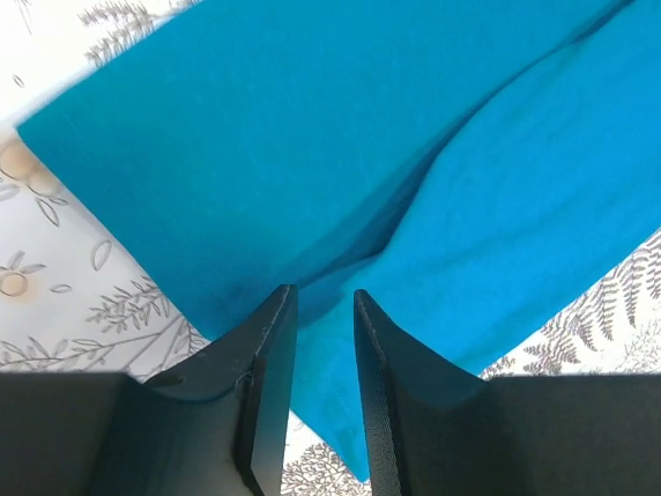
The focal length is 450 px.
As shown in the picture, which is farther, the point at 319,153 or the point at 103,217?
the point at 319,153

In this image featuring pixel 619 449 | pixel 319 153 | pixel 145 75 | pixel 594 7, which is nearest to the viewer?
pixel 619 449

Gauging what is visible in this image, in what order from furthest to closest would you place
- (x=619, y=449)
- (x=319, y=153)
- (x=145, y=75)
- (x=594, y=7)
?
(x=594, y=7) > (x=319, y=153) > (x=145, y=75) > (x=619, y=449)

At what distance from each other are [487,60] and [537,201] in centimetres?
6.9

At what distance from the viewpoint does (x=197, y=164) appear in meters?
0.16

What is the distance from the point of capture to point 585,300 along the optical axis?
25.1 centimetres

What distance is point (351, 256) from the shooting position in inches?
7.31

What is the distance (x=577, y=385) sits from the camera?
33 mm

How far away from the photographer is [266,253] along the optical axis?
0.568 feet

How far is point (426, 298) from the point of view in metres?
0.20

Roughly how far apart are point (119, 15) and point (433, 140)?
12.1 cm

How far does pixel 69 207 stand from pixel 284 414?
0.10 meters

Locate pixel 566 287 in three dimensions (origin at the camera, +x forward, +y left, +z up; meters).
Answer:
(0.230, -0.120, -0.020)

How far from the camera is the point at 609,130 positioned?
0.21 meters

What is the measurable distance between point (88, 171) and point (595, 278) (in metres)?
0.24

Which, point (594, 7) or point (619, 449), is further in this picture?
point (594, 7)

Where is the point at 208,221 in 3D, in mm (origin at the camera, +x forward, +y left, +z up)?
(163, 44, 10)

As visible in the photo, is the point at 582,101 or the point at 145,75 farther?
the point at 582,101

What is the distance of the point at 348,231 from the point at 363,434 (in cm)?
10.2

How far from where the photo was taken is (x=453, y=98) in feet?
0.60

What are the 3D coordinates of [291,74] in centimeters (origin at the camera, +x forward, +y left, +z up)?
(15.8, 1.4, 6.1)

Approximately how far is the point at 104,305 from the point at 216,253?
45mm

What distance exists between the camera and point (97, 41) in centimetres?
13.8
